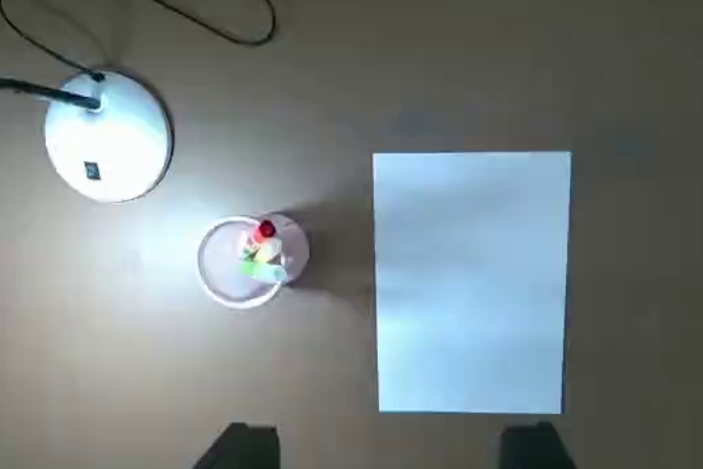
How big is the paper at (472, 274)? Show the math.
Actual size: about 29.5 cm
Edge pixels: (472, 153), (472, 411)
Size in the image = 411 - 153 = 258 px
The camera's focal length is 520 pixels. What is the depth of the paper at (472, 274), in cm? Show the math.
Depth = focal length * actual size / size in the image = 520 * 29.5 / 258 = 59.5 cm
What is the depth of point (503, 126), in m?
0.554
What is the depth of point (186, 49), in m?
0.554
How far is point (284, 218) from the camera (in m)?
0.556
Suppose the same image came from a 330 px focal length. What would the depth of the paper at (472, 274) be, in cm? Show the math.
Depth = focal length * actual size / size in the image = 330 * 29.5 / 258 = 37.7 cm
